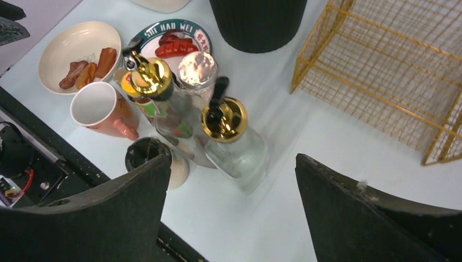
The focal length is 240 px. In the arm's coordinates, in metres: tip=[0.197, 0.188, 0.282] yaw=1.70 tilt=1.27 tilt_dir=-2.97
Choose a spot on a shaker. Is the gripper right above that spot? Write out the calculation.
Shaker: pixel (236, 148)
Going straight down, the gripper lands at: (255, 201)
Gap right in the image ≈ -0.002 m
Gap up in the image ≈ 0.019 m
Image right, in the arm's axes = (cos(yaw), sin(yaw)) = (cos(1.70), sin(1.70)) = (-0.129, 0.992)
Image up, in the arm's axes = (-sin(yaw), cos(yaw)) = (-0.992, -0.129)
Move = gap right * image right + gap up * image up = -0.002 * (-0.129, 0.992) + 0.019 * (-0.992, -0.129) = (-0.019, -0.004) m
Goal = tip + move = (0.197, 0.188) + (-0.019, -0.004) = (0.178, 0.184) m
Distance to move = sqrt((-0.019)^2 + (-0.004)^2) = 0.019 m
Lined up (within 0.02 m)? 0.019 < 0.02, so yes
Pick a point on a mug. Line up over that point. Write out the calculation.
Mug: pixel (93, 102)
Going straight down, the gripper lands at: (255, 201)
Gap right in the image ≈ -0.279 m
Gap up in the image ≈ 0.167 m
Image right, in the arm's axes = (cos(yaw), sin(yaw)) = (cos(1.70), sin(1.70)) = (-0.129, 0.992)
Image up, in the arm's axes = (-sin(yaw), cos(yaw)) = (-0.992, -0.129)
Move = gap right * image right + gap up * image up = -0.279 * (-0.129, 0.992) + 0.167 * (-0.992, -0.129) = (-0.130, -0.298) m
Goal = tip + move = (0.197, 0.188) + (-0.130, -0.298) = (0.067, -0.110) m
Distance to move = sqrt((-0.130)^2 + (-0.298)^2) = 0.325 m
Lined up already (within 0.02 m)? 0.325 >= 0.02, so no
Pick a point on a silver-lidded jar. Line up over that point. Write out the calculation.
Silver-lidded jar: pixel (198, 66)
Going straight down, the gripper lands at: (255, 201)
Gap right in the image ≈ -0.064 m
Gap up in the image ≈ 0.166 m
Image right, in the arm's axes = (cos(yaw), sin(yaw)) = (cos(1.70), sin(1.70)) = (-0.129, 0.992)
Image up, in the arm's axes = (-sin(yaw), cos(yaw)) = (-0.992, -0.129)
Move = gap right * image right + gap up * image up = -0.064 * (-0.129, 0.992) + 0.166 * (-0.992, -0.129) = (-0.156, -0.085) m
Goal = tip + move = (0.197, 0.188) + (-0.156, -0.085) = (0.041, 0.103) m
Distance to move = sqrt((-0.156)^2 + (-0.085)^2) = 0.178 m
Lined up already (within 0.02 m)? 0.178 >= 0.02, so no
